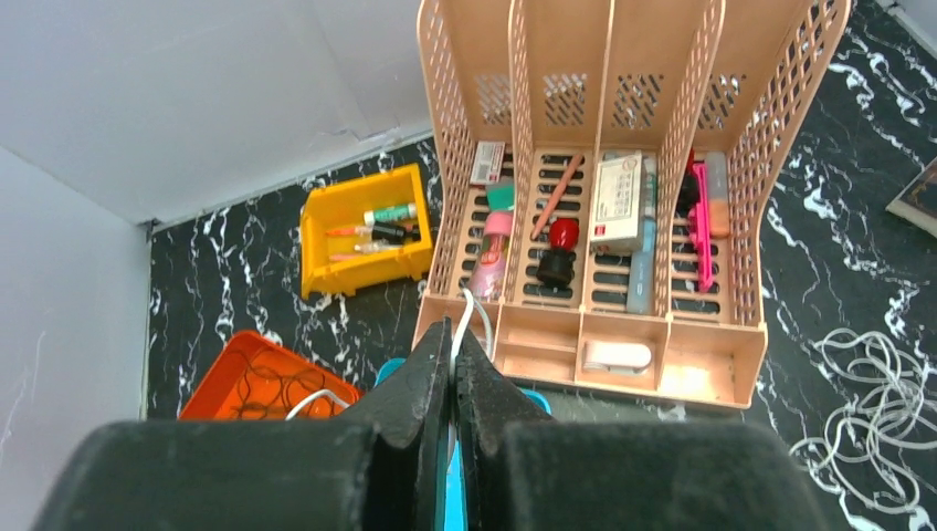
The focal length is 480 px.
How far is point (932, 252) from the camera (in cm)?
51.0
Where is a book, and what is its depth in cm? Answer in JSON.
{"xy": [912, 205], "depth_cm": 51.6}
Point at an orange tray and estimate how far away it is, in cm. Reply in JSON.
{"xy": [259, 381], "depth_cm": 58.8}
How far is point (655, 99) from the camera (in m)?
0.530
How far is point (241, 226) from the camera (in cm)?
69.9
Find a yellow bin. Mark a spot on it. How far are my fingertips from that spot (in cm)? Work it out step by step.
Where the fingertips would meet: pixel (452, 327), depth ≈ 14.9 cm
Yellow bin: pixel (336, 207), depth ≈ 61.9 cm
Forward = object depth − fingertip depth = 61.9 − 14.9 = 47.0 cm
Right of the fingertips ≈ -15.7 cm
Down from the fingertips ≈ -9.9 cm
Straight-line distance = √(forward² + right² + down²) = √(47.0² + (-15.7)² + (-9.9)²) = 50.5 cm
